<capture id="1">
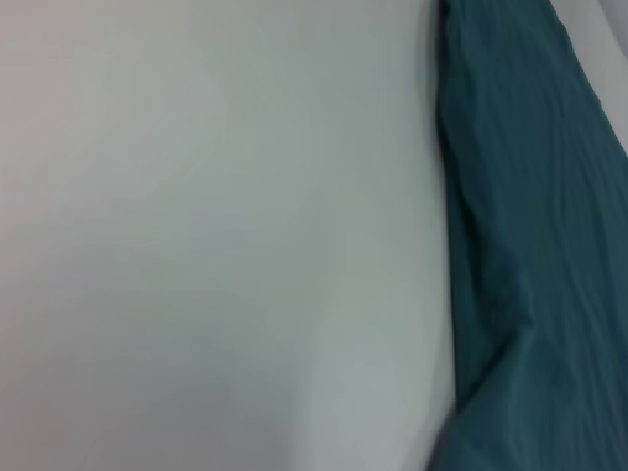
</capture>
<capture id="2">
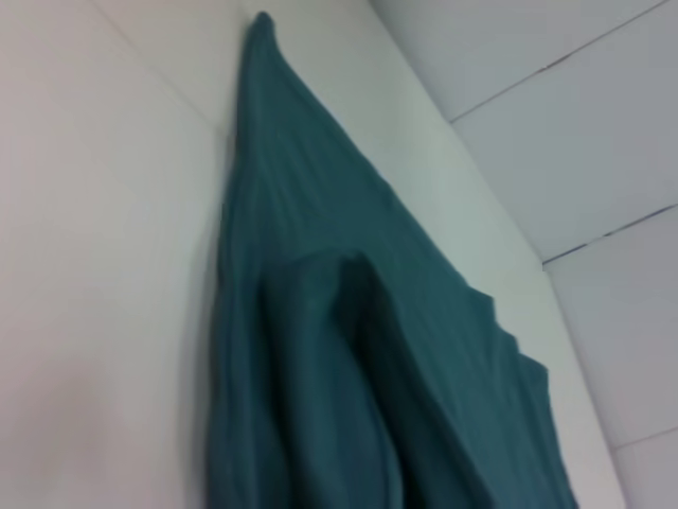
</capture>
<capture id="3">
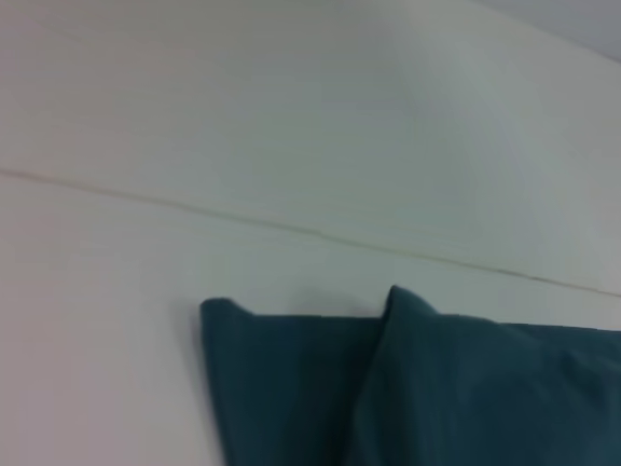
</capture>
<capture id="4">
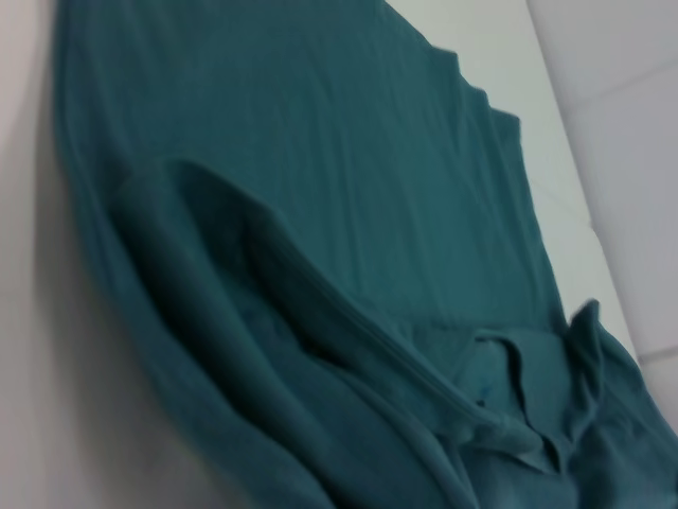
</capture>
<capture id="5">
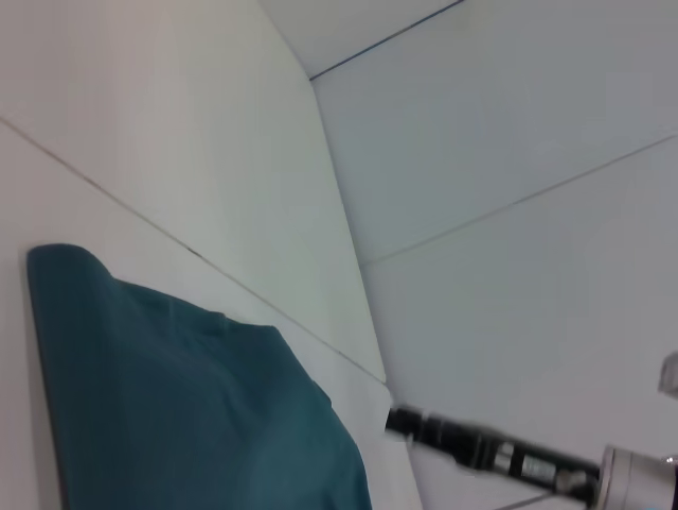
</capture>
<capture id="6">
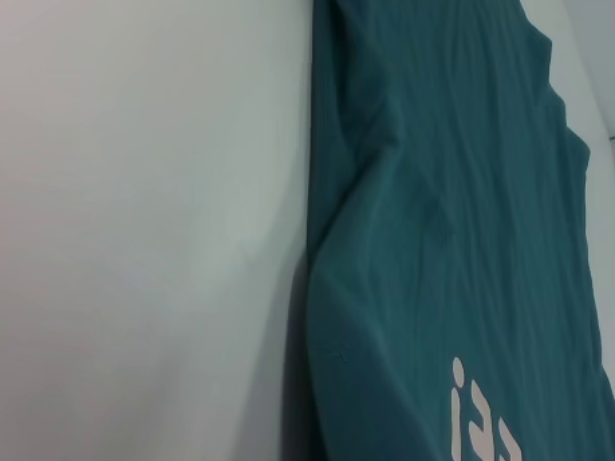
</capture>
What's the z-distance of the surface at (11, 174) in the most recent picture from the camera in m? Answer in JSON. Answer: {"result_m": 0.154}
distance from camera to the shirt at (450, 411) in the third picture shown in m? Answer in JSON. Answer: {"result_m": 0.287}
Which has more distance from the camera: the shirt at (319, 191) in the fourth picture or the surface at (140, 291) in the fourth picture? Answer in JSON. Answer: {"result": "shirt at (319, 191) in the fourth picture"}
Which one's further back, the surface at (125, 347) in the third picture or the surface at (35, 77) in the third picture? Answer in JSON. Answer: {"result": "surface at (35, 77) in the third picture"}
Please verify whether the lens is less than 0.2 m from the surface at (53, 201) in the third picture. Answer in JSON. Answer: {"result": false}
